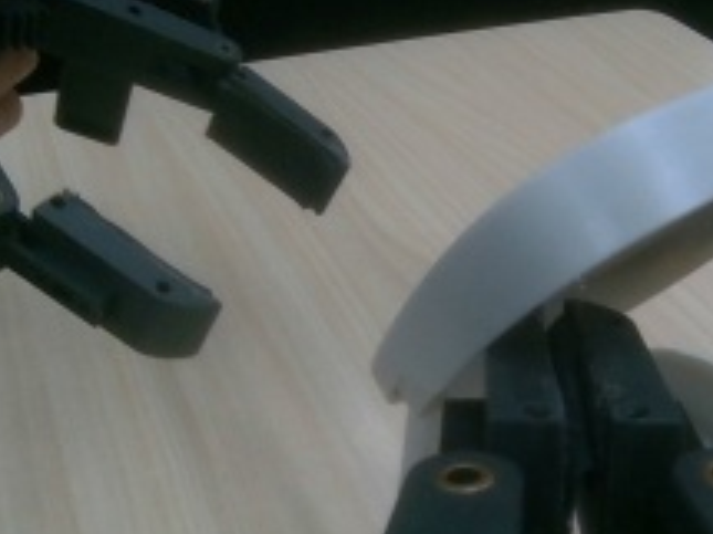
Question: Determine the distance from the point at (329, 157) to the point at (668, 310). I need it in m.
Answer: The 3D distance between the point at (329, 157) and the point at (668, 310) comes to 0.179m.

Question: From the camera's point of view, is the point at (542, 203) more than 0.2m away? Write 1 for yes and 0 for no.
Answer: 0

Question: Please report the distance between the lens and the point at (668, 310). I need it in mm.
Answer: In this image, the depth of the point at (668, 310) is roughly 303mm.

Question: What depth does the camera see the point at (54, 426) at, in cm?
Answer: The range from the camera to the point at (54, 426) is 26.2cm.

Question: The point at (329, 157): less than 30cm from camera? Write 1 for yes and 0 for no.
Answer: 1

